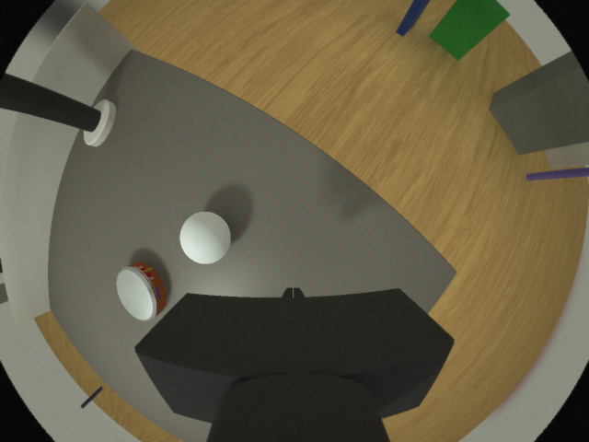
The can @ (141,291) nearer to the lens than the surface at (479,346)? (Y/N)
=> Y
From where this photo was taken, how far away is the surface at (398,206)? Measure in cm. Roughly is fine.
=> 84 cm.
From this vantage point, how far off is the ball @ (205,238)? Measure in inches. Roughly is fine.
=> 7 in from the camera.
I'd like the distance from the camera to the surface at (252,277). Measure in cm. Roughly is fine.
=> Estimated at 24 cm.
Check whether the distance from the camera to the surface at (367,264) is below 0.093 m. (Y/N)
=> N
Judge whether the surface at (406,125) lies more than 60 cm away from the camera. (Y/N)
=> Y
